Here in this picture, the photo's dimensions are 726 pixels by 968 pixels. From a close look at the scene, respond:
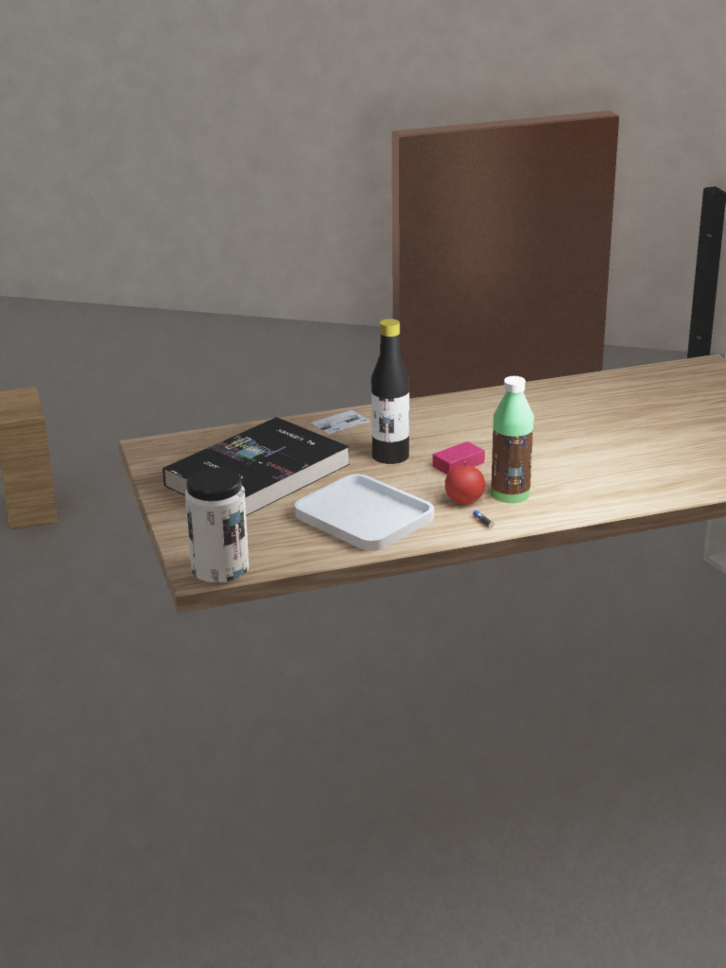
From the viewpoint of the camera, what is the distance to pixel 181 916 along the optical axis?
2.50m

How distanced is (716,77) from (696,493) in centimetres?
242.0

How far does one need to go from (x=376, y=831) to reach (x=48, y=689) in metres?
0.83

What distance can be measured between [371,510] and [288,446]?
0.21 m

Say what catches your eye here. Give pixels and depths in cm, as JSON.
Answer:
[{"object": "book", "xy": [266, 461], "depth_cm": 227.6}]

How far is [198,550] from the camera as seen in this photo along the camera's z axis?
6.550ft

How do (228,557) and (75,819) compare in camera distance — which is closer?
(228,557)

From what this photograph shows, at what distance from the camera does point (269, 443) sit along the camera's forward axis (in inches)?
91.82

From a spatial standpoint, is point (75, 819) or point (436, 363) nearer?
point (75, 819)

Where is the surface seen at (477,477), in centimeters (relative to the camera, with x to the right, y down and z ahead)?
(17.3, -0.9, 218.6)

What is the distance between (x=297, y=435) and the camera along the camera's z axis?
2358 millimetres

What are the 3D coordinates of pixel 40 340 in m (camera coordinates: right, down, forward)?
(-1.072, -0.476, 4.832)

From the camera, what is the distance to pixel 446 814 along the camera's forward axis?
2.73 m

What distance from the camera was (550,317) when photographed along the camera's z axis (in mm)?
4120

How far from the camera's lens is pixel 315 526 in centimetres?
215.5

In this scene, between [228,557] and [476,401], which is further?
[476,401]

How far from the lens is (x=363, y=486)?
2.26m

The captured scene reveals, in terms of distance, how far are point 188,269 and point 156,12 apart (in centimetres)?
85.0
